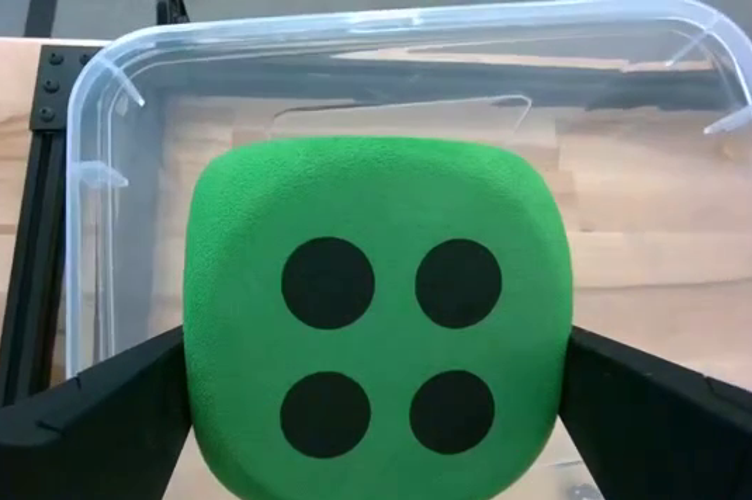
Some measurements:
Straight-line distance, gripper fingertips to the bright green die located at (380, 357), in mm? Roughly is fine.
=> 26
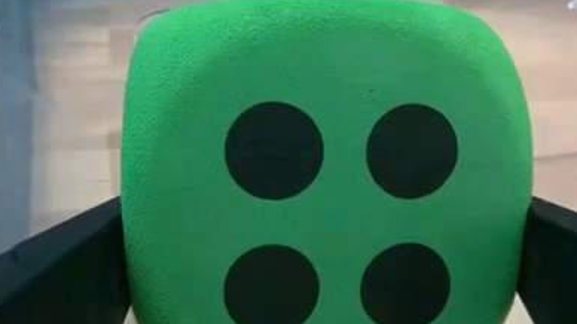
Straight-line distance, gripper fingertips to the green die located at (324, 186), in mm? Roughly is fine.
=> 28
